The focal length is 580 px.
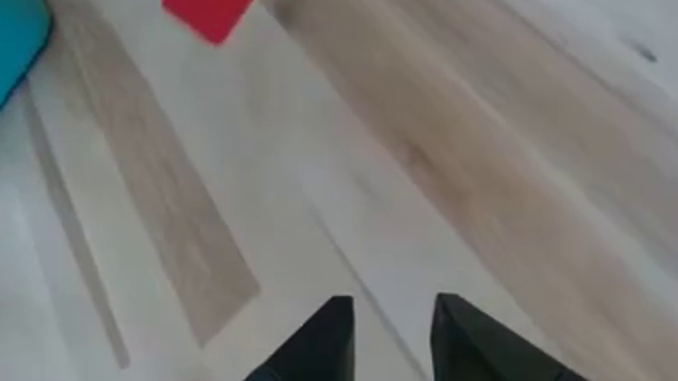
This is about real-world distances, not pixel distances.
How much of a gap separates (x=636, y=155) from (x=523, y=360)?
150 mm

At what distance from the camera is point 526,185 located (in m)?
0.22

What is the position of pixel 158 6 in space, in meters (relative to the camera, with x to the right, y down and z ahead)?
(-0.118, -0.119, 0.381)

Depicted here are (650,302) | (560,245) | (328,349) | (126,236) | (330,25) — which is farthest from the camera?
(126,236)

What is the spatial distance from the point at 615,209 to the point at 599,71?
0.05 metres

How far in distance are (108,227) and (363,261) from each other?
17.8 cm

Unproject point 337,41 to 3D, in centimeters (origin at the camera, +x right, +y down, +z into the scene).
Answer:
(-0.1, -7.3, 28.9)

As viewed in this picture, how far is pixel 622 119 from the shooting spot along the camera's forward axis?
0.673ft

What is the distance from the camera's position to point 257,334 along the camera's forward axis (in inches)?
10.29

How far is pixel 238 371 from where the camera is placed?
260mm

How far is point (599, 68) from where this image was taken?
0.21 metres

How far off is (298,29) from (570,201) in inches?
6.67

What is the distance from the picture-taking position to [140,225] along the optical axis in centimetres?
32.7

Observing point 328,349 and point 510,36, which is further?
point 510,36

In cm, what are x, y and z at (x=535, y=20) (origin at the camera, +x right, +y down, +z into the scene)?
(7.9, -6.8, 23.5)

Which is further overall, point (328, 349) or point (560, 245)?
point (560, 245)

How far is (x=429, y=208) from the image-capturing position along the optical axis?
0.770 feet

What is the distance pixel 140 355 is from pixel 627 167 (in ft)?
0.81

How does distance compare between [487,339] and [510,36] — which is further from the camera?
[510,36]

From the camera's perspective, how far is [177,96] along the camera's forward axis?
1.125ft

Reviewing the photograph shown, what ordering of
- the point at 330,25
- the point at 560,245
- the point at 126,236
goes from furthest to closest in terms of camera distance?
the point at 126,236 → the point at 330,25 → the point at 560,245

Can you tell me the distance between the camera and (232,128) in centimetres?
31.0

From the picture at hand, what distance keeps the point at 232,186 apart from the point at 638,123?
0.614ft
